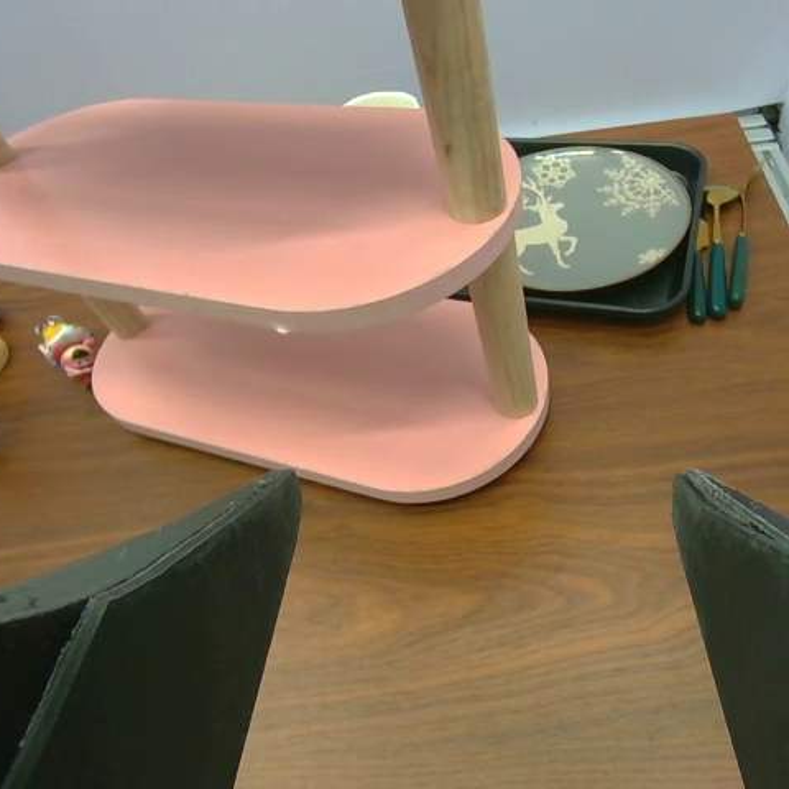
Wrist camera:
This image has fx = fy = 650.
Query: How far forward until the jaws are level with the wooden post near (x=447, y=36)? Give it in millimetres. Leave out the unit.
Result: 185
Query: With respect to the gripper, is the dark tray near (x=648, y=296) located on the left or on the right?
Result: right
Query: The wooden post near (x=447, y=36), relative to the gripper: left side or right side?
Result: left
Query: How far ahead of the fingertips is the dark tray near (x=648, y=296), measured along the gripper's pointing direction? Give it in millimetres. Leave out the unit.
Result: 324
